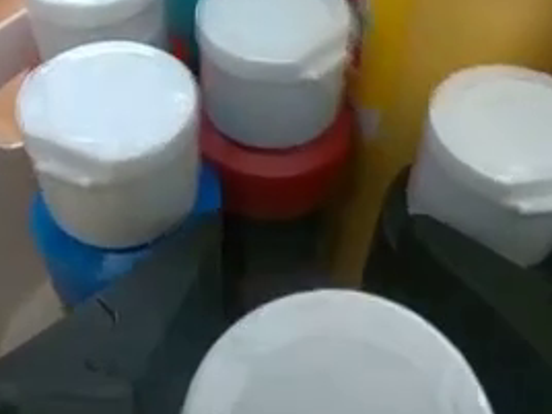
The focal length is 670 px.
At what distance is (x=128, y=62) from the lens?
0.103 m

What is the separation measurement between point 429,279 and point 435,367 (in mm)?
26

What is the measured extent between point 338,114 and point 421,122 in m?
0.016

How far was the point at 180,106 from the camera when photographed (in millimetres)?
97

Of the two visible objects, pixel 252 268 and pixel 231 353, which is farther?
pixel 252 268

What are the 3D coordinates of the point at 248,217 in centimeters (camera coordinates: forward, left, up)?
(12.9, 0.5, -0.2)

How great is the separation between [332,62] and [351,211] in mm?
44

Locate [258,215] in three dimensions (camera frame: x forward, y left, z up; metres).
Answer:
(0.128, 0.003, -0.001)

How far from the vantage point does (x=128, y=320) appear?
70 mm

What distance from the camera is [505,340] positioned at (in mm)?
73

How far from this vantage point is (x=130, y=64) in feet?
0.335

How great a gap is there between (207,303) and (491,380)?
38 millimetres

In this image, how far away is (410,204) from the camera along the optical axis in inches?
4.36

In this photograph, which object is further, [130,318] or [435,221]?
[435,221]

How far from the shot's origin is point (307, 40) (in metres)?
0.110

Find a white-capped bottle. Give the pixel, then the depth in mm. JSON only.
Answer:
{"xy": [334, 408], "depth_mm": 67}

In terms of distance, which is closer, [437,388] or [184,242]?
[437,388]

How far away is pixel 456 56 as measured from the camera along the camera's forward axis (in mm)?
112
